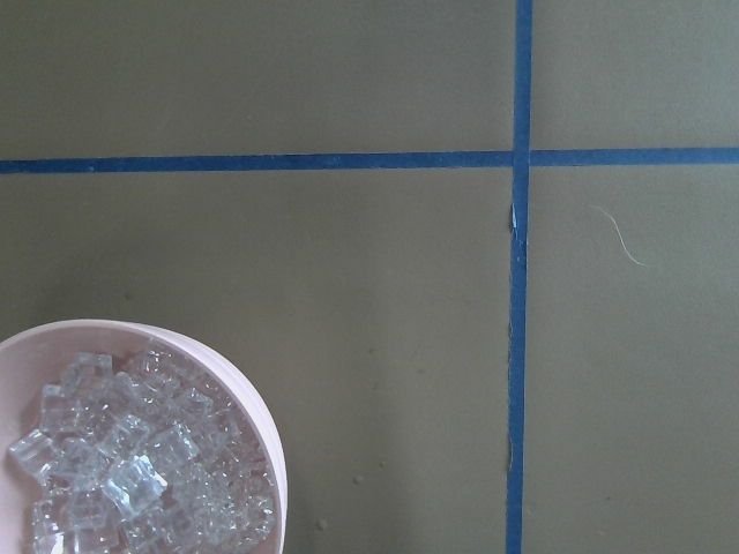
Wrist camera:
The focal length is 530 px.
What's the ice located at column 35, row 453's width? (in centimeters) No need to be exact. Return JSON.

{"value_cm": 3}

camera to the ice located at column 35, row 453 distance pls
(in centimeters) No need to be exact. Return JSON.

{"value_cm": 33}

